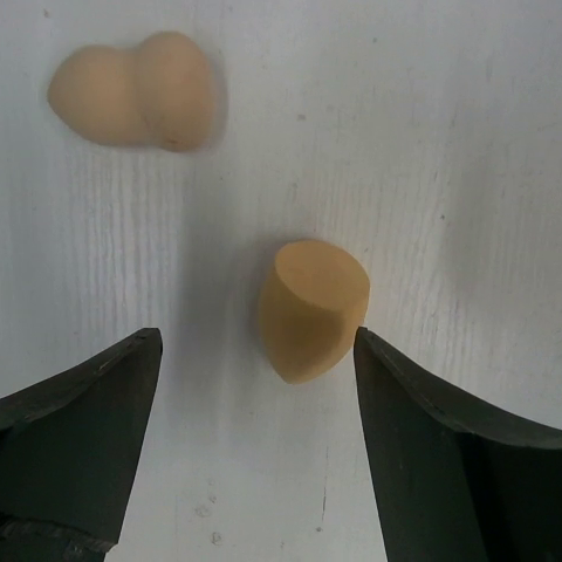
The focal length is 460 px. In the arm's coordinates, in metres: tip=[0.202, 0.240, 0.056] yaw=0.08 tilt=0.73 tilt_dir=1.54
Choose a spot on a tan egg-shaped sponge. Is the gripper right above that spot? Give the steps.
Tan egg-shaped sponge: at (313, 308)
Going straight down, the gripper lands at: (250, 311)
Gap right in the image ≈ 0.019 m
Gap up in the image ≈ 0.009 m
Image right, in the arm's axes = (cos(yaw), sin(yaw)) = (cos(0.08), sin(0.08)) = (0.997, 0.080)
Image up, in the arm's axes = (-sin(yaw), cos(yaw)) = (-0.080, 0.997)
Move = gap right * image right + gap up * image up = 0.019 * (0.997, 0.080) + 0.009 * (-0.080, 0.997) = (0.018, 0.010) m
New position = tip + move = (0.202, 0.240) + (0.018, 0.010) = (0.220, 0.250) m
Length of the move = sqrt(0.018^2 + 0.010^2) = 0.021 m
Lined up (within 0.02 m)? 0.021 >= 0.02, so no
